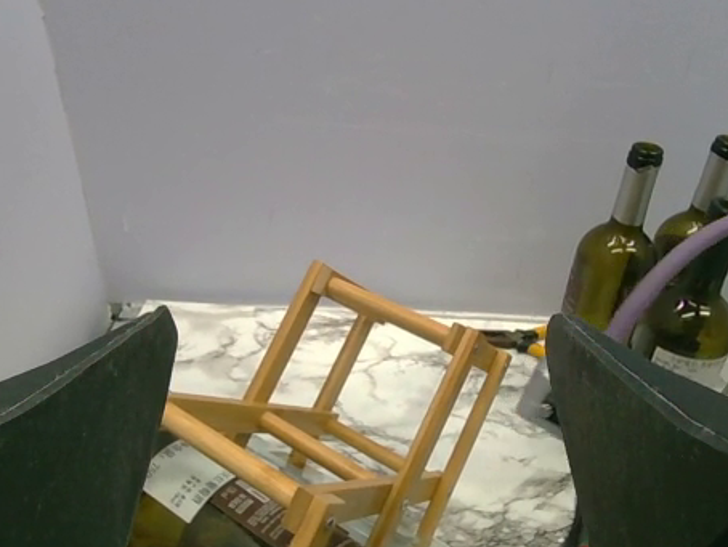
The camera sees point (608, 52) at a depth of 62.9cm.
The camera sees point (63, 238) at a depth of 69.1cm.
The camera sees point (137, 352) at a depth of 12.9cm.
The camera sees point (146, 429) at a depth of 13.4cm.
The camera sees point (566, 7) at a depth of 60.6cm.
